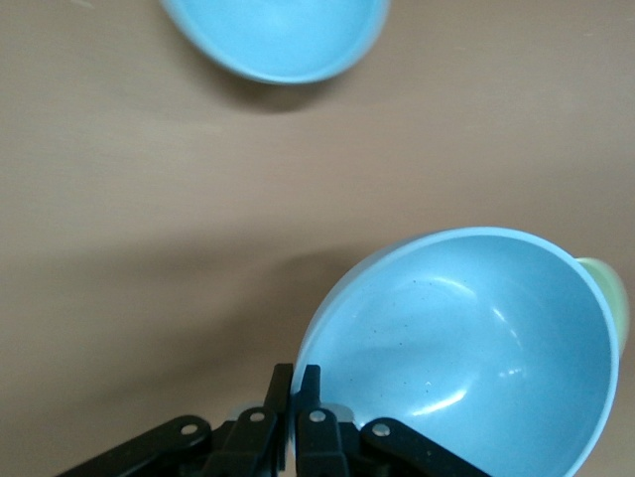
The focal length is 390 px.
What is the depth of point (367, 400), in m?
0.18
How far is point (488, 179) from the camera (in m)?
0.34
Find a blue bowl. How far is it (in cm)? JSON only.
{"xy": [470, 335], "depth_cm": 18.0}
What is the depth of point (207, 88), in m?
0.25
